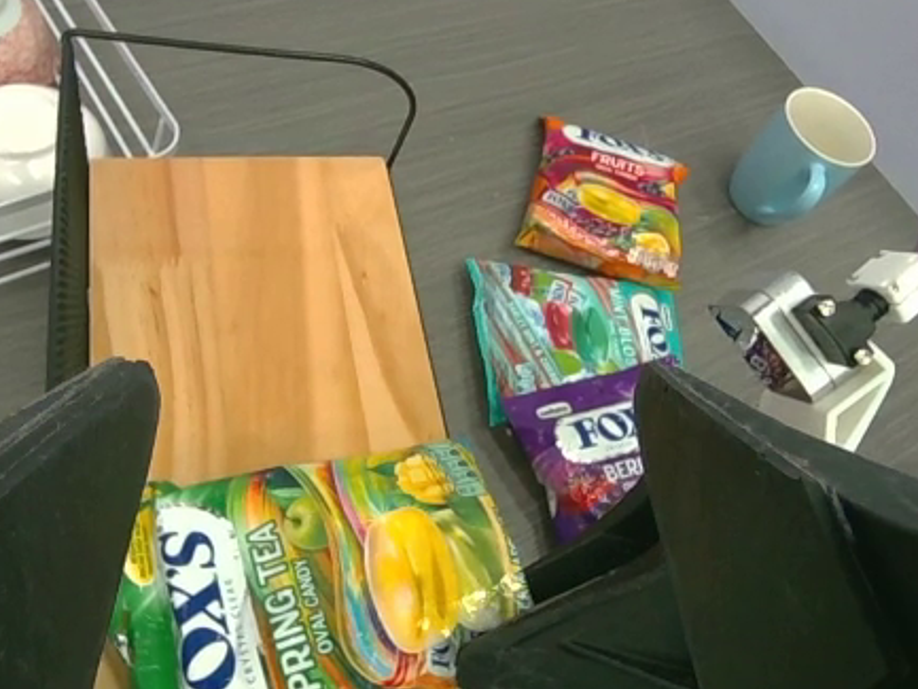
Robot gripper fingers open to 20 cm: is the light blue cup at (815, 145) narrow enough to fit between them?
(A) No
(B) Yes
(B)
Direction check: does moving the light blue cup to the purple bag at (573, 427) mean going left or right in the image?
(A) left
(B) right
(A)
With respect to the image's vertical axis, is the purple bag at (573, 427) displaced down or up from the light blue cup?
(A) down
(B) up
(A)
